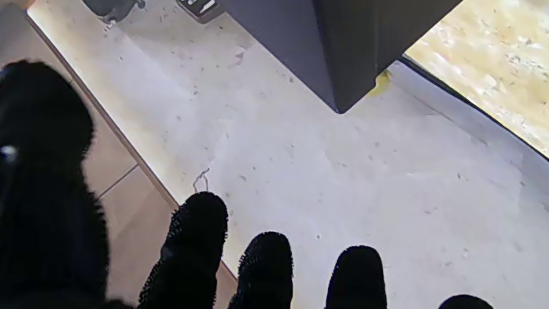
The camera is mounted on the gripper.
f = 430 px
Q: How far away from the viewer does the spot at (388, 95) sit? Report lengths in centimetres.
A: 55.1
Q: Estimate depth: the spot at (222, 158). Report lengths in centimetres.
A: 53.4
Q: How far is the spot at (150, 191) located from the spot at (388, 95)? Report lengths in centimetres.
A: 31.7
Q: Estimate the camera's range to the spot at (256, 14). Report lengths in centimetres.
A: 26.9
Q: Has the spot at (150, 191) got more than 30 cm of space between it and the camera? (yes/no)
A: Yes
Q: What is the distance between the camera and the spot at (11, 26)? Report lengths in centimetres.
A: 72.7
